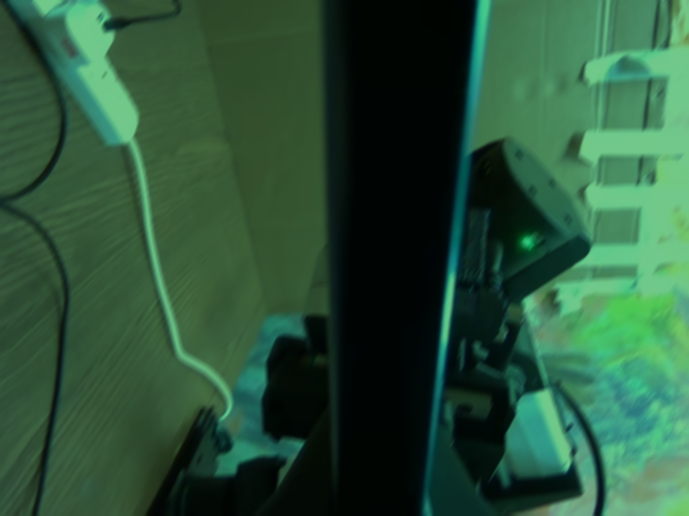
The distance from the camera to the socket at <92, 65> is 0.50 m.
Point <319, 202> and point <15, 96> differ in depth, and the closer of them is point <15, 96>.
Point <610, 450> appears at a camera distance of 1.25 m.
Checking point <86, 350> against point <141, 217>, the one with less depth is point <86, 350>.
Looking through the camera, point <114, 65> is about 0.59 m away.
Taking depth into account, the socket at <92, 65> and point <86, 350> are 0.30 m apart.
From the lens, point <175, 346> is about 0.66 m away.
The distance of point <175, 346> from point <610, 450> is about 1.20 m.
